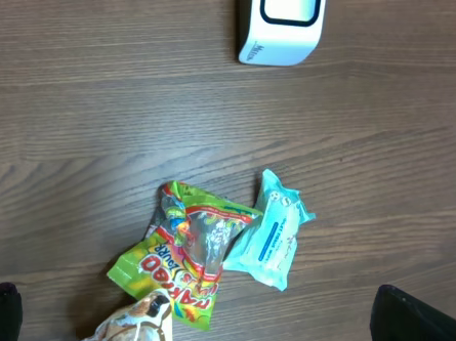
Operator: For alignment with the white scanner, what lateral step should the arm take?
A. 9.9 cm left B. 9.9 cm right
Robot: B. 9.9 cm right
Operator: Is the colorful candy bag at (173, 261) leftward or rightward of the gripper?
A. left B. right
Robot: A. left
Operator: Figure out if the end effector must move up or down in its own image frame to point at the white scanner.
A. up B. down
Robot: A. up
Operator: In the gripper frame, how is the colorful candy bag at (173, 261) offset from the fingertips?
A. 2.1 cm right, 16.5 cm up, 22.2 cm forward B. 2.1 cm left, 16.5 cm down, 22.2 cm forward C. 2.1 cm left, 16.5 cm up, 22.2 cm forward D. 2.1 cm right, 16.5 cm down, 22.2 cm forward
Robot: B. 2.1 cm left, 16.5 cm down, 22.2 cm forward
